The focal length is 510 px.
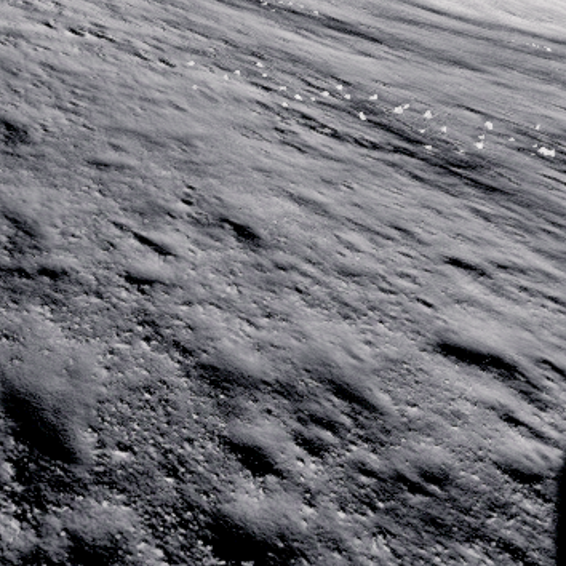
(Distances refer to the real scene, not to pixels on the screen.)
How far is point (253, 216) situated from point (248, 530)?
6560 millimetres

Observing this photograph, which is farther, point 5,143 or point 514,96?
point 514,96

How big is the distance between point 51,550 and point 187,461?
1613 mm

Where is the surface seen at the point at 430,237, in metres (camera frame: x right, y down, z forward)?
(3.32, -1.14, 12.44)

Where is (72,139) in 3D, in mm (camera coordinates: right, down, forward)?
(-4959, -3372, 11160)

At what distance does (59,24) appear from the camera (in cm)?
1818

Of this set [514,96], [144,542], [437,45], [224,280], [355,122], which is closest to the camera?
[144,542]

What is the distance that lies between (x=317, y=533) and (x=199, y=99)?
13393 millimetres

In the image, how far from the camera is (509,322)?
1052cm

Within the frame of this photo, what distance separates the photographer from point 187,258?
29.1 feet

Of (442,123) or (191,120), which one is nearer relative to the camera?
(191,120)

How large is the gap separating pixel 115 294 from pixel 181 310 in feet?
3.35

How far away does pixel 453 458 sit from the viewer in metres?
7.34

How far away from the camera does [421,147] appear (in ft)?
58.7

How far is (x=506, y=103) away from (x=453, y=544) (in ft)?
89.9

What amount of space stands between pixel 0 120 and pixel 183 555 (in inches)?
406

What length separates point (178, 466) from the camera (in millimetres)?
5735

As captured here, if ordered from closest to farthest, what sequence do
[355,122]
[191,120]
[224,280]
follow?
[224,280], [191,120], [355,122]

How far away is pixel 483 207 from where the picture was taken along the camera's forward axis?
49.0 feet

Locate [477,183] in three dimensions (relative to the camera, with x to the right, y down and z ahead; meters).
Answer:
(5.81, -3.16, 16.44)

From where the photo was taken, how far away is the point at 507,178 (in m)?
17.7

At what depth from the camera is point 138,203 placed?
978 cm

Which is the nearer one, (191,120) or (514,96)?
(191,120)
